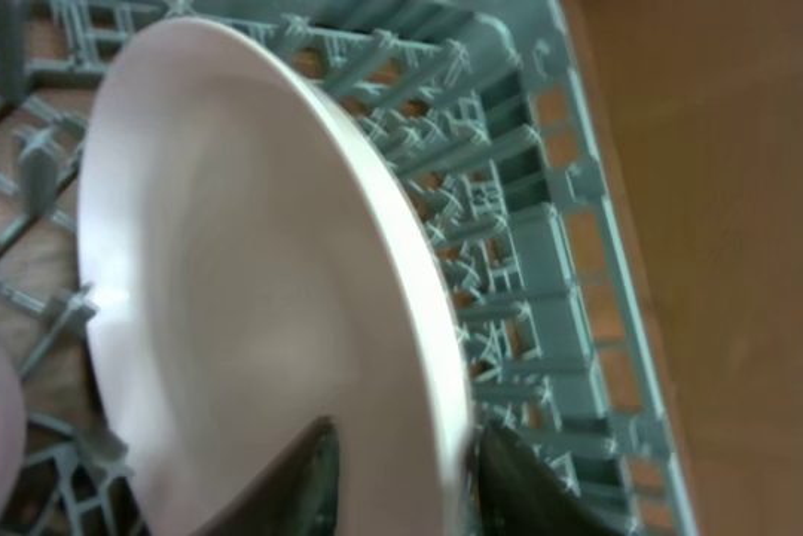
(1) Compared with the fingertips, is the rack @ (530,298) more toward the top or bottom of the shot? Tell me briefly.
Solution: The rack @ (530,298) is closer to the top edge than the fingertips.
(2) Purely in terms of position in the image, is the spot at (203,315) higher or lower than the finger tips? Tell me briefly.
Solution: In the image, the spot at (203,315) appears higher than the finger tips.
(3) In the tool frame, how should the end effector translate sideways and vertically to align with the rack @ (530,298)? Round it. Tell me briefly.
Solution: Shift 0.10 m to the right and 0.11 m down.
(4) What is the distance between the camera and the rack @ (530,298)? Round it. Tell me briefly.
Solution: Somewhere near 0.38 m.
